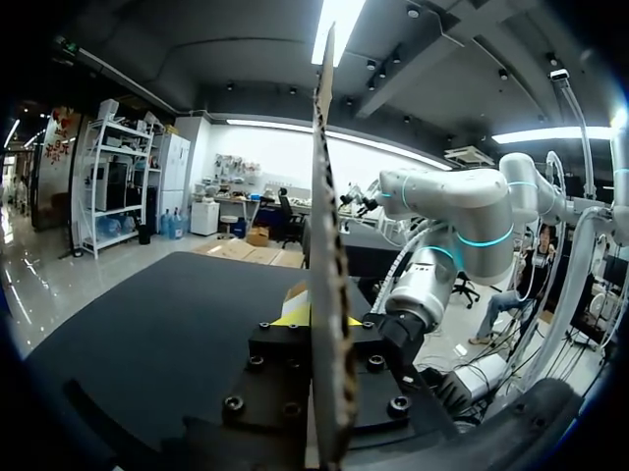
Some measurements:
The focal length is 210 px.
[request] The point at (362, 238) and the point at (168, 162): which one is nearer to the camera?
A) the point at (362, 238) B) the point at (168, 162)
[reply] A
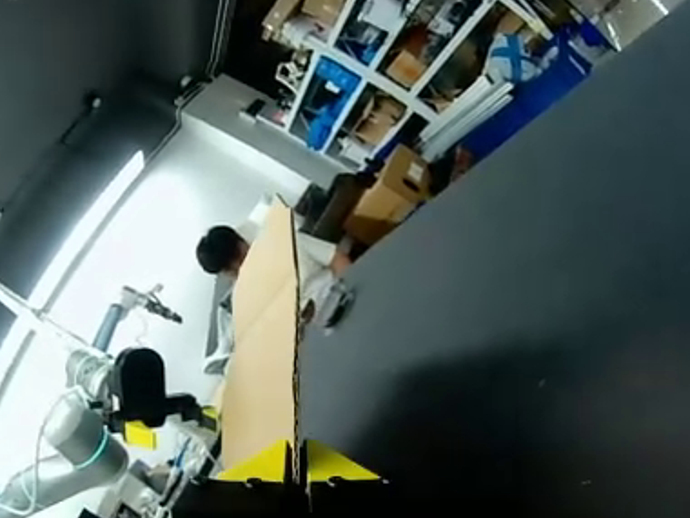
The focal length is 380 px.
[request] The point at (287, 31) and the point at (512, 88): which one is nearer to the camera?
A) the point at (287, 31) B) the point at (512, 88)
[reply] B
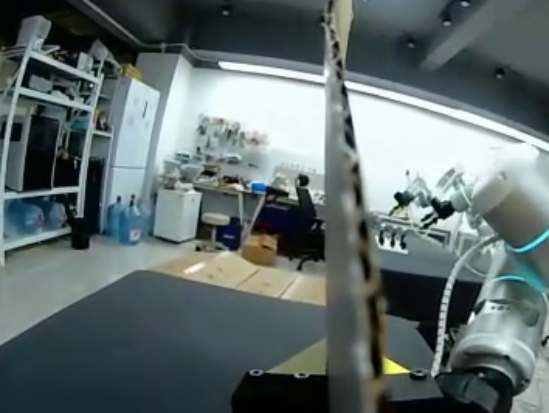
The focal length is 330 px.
[request] The point at (172, 291) and the point at (368, 47): which one is nearer to the camera?
A) the point at (172, 291) B) the point at (368, 47)
[reply] A
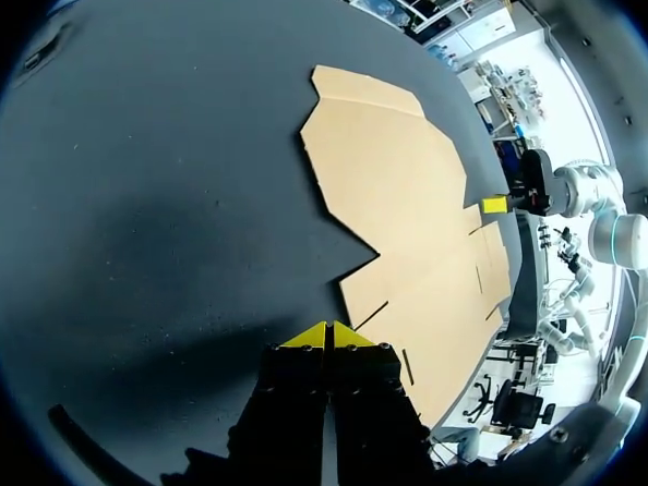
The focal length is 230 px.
[request] The point at (336, 296) and the point at (243, 357): which one is nearer to the camera?
A) the point at (336, 296) B) the point at (243, 357)
[reply] B
